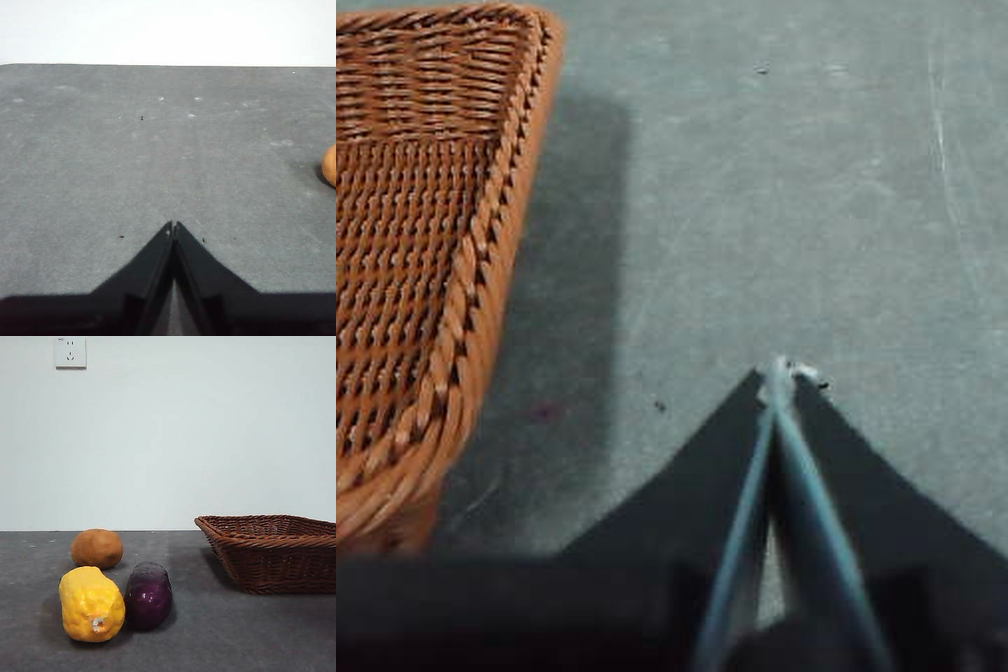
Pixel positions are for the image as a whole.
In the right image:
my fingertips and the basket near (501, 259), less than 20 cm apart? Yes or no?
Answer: Yes
